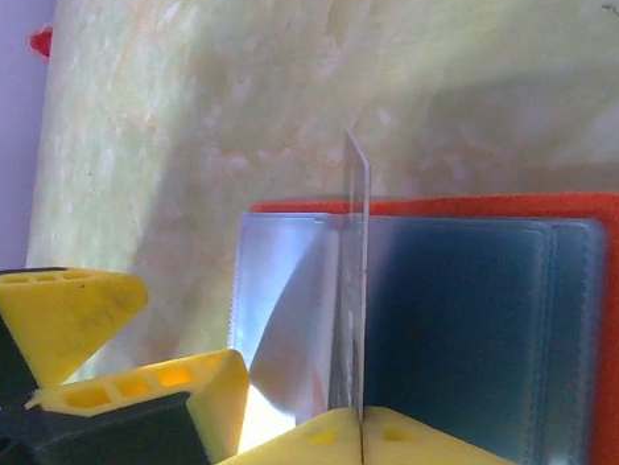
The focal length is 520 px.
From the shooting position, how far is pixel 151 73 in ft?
0.990

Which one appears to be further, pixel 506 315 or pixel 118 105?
pixel 118 105

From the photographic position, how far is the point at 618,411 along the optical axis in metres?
0.090

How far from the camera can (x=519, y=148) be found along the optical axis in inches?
4.50

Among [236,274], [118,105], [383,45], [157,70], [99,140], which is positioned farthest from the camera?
[99,140]

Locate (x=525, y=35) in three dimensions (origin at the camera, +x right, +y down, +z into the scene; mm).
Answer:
(50, -46, 115)

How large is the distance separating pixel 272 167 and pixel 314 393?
0.084 metres

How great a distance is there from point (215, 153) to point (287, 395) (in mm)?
114

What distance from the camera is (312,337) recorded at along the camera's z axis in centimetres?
15.5

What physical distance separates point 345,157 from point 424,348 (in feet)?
0.220

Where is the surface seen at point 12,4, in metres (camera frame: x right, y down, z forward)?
(-0.320, -0.246, 0.579)

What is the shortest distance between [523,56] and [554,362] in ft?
0.227

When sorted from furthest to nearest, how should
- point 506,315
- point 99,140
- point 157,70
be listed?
point 99,140
point 157,70
point 506,315

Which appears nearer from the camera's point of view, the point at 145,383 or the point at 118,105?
the point at 145,383

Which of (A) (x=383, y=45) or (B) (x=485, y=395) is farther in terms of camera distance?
(A) (x=383, y=45)

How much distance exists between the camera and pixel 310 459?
0.073 m

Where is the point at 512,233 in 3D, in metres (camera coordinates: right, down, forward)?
(0.042, 0.000, 0.104)

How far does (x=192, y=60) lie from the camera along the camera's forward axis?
25.9 cm

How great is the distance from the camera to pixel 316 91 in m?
0.177

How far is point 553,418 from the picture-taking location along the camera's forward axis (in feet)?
0.312

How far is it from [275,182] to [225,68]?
2.79 inches

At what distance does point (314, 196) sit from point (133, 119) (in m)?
0.188

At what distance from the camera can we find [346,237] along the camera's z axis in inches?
5.77
